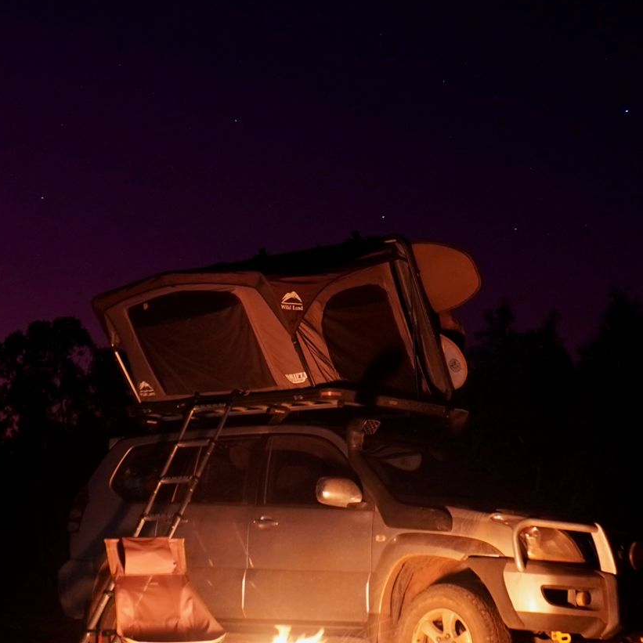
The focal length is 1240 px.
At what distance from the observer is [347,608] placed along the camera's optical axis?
7.82 metres

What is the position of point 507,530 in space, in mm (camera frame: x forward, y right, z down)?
(7400, 1110, 1255)

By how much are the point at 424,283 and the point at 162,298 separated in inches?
76.2

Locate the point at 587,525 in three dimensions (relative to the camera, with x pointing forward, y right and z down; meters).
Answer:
(7.67, 1.65, 1.27)

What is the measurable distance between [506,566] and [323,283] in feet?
7.73

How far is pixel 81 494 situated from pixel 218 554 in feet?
5.23

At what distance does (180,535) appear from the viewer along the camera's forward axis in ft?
28.1

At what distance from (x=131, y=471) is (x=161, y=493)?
0.38 m

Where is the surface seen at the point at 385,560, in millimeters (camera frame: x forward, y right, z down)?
(7736, 401, 1497)

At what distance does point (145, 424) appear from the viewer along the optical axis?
32.0 ft

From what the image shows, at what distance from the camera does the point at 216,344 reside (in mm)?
9172

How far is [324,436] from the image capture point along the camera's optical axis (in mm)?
8347

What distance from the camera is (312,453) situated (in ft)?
27.6

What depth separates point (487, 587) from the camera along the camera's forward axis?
7.45 metres

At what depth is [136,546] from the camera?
25.4 feet

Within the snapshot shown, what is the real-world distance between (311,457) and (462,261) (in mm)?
1897

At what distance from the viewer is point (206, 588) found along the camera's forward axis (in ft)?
27.4

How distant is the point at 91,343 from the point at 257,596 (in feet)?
70.8
